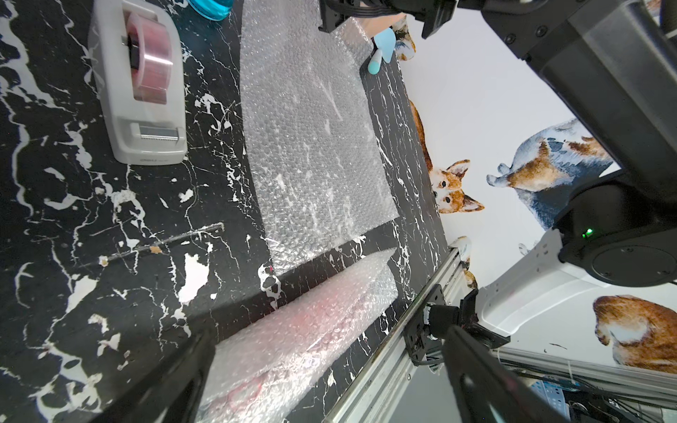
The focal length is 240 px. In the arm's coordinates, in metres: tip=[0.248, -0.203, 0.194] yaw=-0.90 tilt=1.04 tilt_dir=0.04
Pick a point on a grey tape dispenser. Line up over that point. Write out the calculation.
Grey tape dispenser: pixel (139, 84)
Spot straight below the gripper: (190, 308)
Offset right in the image: about -0.073 m
Offset up in the image: about 0.157 m
Image right, in the arm's axes = (cos(yaw), sin(yaw)) = (cos(-0.90), sin(-0.90)) = (0.622, -0.783)
Image up, in the arm's axes = (-sin(yaw), cos(yaw)) = (0.783, 0.622)
Move = offset right * image right + offset up * image up = -0.073 * (0.622, -0.783) + 0.157 * (0.783, 0.622) = (0.078, 0.155) m
New position = tip + move = (0.248, -0.203) + (0.078, 0.155) = (0.326, -0.048) m
Length of the move = sqrt(0.078^2 + 0.155^2) = 0.174 m
Lined up before moving (within 0.02 m)? 0.174 >= 0.02, so no
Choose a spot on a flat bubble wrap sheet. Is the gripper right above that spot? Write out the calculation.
Flat bubble wrap sheet: pixel (311, 139)
Spot straight below the gripper: (190, 308)
Offset right in the image: about 0.133 m
Offset up in the image: about 0.221 m
Image right, in the arm's axes = (cos(yaw), sin(yaw)) = (cos(-0.90), sin(-0.90)) = (0.622, -0.783)
Image up, in the arm's axes = (-sin(yaw), cos(yaw)) = (0.783, 0.622)
Move = offset right * image right + offset up * image up = 0.133 * (0.622, -0.783) + 0.221 * (0.783, 0.622) = (0.256, 0.033) m
New position = tip + move = (0.248, -0.203) + (0.256, 0.033) = (0.504, -0.170) m
Length of the move = sqrt(0.256^2 + 0.033^2) = 0.258 m
Lined up (within 0.02 m)? 0.258 >= 0.02, so no
